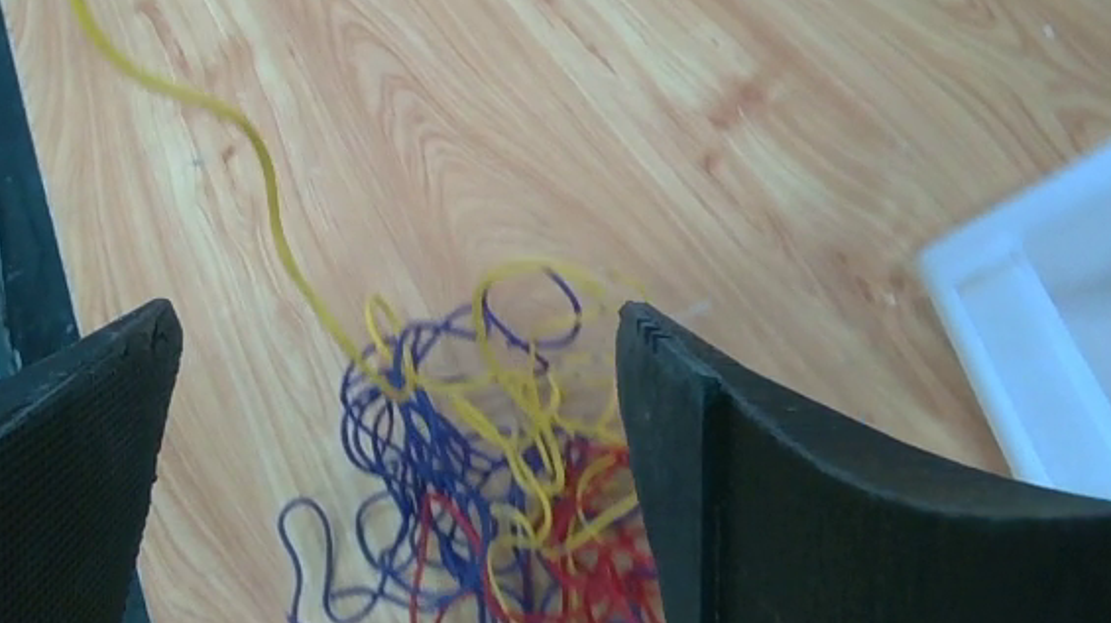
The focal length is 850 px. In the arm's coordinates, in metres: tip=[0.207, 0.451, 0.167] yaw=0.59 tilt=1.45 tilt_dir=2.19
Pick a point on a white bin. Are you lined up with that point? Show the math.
White bin: at (1104, 285)
Where the gripper would land if it went straight down: (513, 525)
Offset right in the picture ≈ 0.194 m
Offset up in the picture ≈ 0.064 m
Picture right, in the arm's axes = (cos(yaw), sin(yaw)) = (cos(0.59), sin(0.59)) = (0.831, 0.556)
Picture up, in the arm's axes = (-sin(yaw), cos(yaw)) = (-0.556, 0.831)
Move = offset right * picture right + offset up * picture up = 0.194 * (0.831, 0.556) + 0.064 * (-0.556, 0.831) = (0.126, 0.161) m
Goal = tip + move = (0.207, 0.451) + (0.126, 0.161) = (0.333, 0.612) m
Distance to move = sqrt(0.126^2 + 0.161^2) = 0.204 m
Lined up (within 0.02 m)? 0.204 >= 0.02, so no
